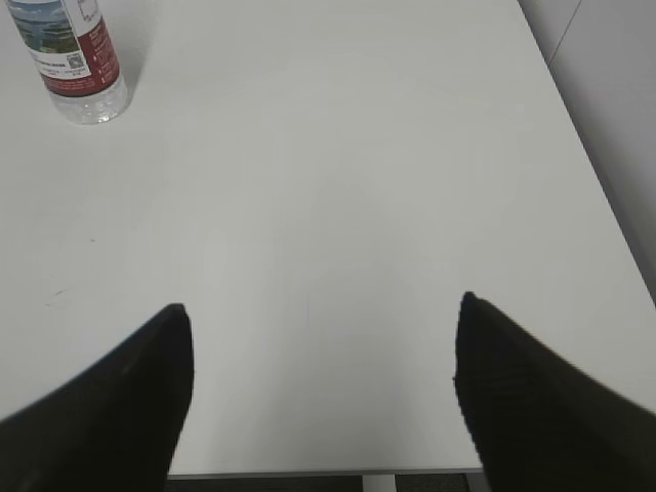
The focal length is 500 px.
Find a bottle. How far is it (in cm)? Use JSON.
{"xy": [65, 35], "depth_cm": 38.1}
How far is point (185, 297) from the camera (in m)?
0.356
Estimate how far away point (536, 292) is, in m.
0.374
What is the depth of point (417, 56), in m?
0.527
